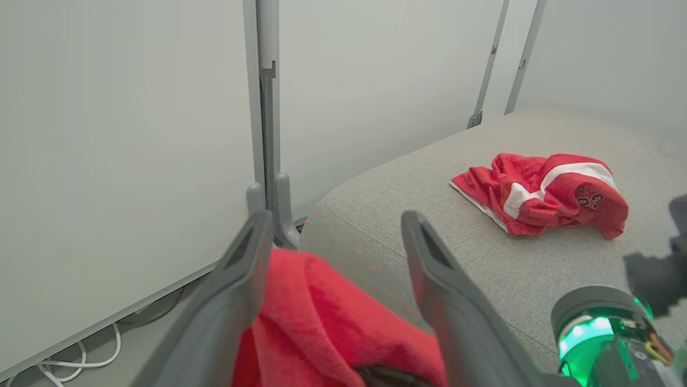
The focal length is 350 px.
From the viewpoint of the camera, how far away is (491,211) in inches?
18.99

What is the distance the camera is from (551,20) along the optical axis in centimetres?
115.3

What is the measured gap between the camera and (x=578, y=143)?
2.446 ft

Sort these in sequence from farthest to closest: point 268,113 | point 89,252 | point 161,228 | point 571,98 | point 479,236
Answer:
point 571,98 → point 268,113 → point 161,228 → point 89,252 → point 479,236

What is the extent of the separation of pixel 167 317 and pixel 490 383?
0.83m

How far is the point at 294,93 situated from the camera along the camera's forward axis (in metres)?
0.76

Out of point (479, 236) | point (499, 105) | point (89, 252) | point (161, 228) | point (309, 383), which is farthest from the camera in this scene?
point (499, 105)

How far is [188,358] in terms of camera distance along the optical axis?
0.06 metres

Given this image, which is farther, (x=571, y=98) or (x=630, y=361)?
(x=571, y=98)

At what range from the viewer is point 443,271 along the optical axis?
81mm

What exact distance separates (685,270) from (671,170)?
0.85 metres

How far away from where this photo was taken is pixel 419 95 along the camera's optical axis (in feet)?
3.65

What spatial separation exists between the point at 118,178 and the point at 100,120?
0.10m

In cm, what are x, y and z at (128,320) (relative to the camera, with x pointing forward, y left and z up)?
(73.0, 45.7, -27.1)

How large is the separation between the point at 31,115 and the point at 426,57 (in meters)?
0.95

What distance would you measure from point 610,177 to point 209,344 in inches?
20.65

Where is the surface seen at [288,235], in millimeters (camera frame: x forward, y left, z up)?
(893, 140, -109)

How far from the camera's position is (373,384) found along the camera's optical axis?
0.12 metres

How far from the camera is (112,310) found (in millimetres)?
645

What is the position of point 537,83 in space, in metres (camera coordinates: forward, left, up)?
(1.252, -0.713, 0.406)

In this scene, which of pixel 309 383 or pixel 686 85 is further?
pixel 686 85

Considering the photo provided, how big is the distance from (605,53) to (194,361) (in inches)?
54.88

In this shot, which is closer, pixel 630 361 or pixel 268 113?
pixel 630 361
